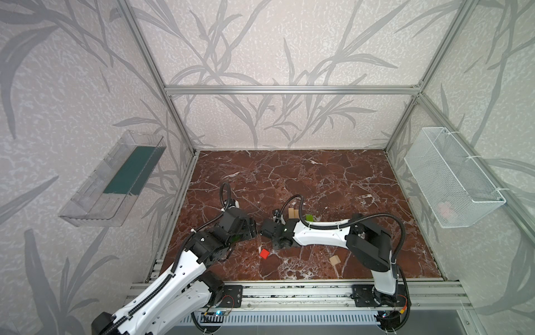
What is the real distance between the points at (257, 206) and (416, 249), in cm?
71.8
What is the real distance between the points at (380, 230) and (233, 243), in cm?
40.9
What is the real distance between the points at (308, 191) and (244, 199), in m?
0.33
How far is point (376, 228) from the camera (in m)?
0.51
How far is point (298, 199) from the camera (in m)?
1.03
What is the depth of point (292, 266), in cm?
82.3
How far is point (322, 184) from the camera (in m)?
1.08
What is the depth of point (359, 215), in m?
0.51
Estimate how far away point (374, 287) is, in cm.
64.3
